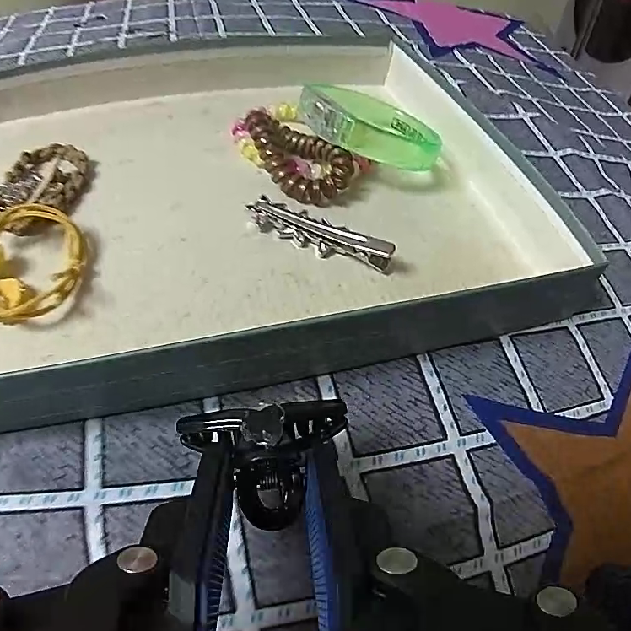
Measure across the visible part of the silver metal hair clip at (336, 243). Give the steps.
True span ≈ 6.3 cm
Endpoints: (248, 212), (390, 262)
Span in pixels = √((390 − 248)² + (262 − 212)²) = 151 px
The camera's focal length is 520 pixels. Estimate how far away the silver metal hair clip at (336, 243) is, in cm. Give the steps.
Distance from the camera = focal length × true span ÷ span in pixels = 520 × 6.3 ÷ 151 = 21.7 cm
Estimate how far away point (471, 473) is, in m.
0.159
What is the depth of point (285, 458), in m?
0.121
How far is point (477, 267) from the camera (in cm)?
21.6
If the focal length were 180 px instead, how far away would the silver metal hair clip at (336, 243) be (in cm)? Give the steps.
Distance from the camera = focal length × true span ÷ span in pixels = 180 × 6.3 ÷ 151 = 7.5 cm
